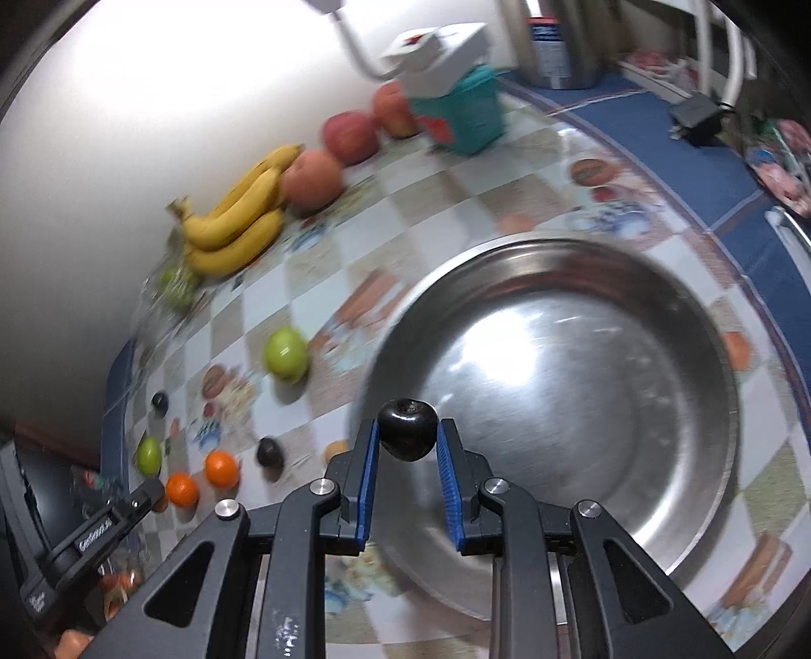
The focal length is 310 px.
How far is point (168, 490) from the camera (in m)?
0.239
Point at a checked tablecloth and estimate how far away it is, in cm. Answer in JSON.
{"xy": [355, 243], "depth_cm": 28.6}
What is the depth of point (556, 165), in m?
0.229
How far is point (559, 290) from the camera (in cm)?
18.7
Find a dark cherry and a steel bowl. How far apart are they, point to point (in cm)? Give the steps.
Dark cherry: pixel (407, 429), depth ≈ 12.2 cm
Steel bowl: pixel (658, 355), depth ≈ 14.8 cm
Difference in the image plane ≈ 16.2 cm
Depth difference = 14.8 - 12.2 = 2.6 cm
Total distance = √(difference in the image plane² + depth difference²) = √(16.2² + 2.6²) = 16.4 cm
